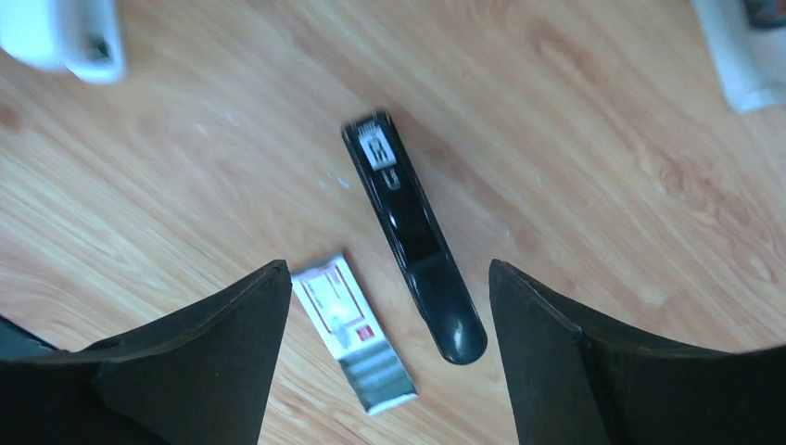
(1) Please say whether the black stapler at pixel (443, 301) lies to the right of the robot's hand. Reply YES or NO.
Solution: YES.
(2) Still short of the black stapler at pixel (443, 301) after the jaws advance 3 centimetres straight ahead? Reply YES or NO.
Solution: NO.
